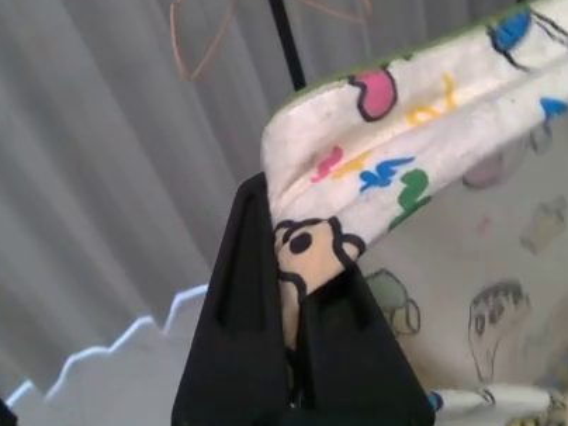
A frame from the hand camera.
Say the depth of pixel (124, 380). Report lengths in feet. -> 4.5 ft
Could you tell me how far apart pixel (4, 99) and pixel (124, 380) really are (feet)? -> 2.9 ft
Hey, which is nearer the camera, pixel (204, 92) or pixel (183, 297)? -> pixel (204, 92)
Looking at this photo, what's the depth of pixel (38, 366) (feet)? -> 4.5 ft
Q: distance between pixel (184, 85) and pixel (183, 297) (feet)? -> 2.4 ft
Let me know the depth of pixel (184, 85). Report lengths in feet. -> 4.1 ft
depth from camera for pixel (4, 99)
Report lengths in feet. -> 3.5 ft
